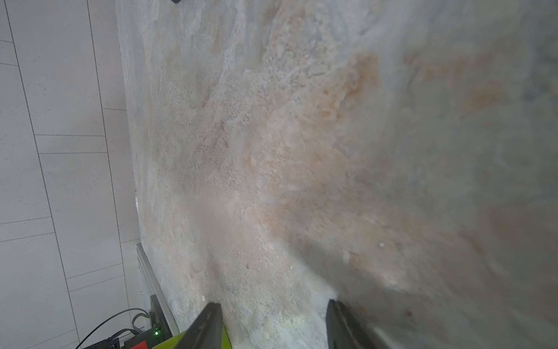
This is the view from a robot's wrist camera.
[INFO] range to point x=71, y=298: 22.1 inches
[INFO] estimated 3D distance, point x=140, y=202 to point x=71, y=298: 14.4 inches
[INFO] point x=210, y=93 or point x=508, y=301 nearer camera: point x=508, y=301
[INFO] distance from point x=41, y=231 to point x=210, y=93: 25.5 inches
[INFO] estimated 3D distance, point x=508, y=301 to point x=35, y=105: 28.9 inches
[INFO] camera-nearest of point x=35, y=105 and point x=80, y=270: point x=35, y=105
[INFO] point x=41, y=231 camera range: 19.7 inches
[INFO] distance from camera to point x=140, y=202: 19.3 inches
